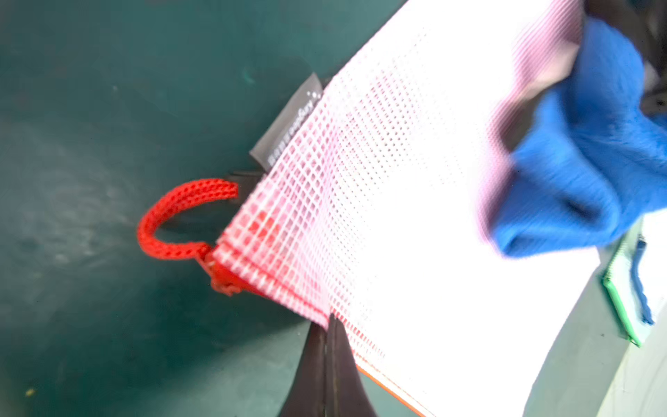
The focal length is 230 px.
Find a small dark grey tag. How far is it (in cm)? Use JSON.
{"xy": [265, 146], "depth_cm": 7.9}
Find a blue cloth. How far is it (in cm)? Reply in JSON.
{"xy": [589, 157], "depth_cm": 12.8}
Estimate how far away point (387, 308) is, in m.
0.114
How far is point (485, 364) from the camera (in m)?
0.163
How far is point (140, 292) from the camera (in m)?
0.071
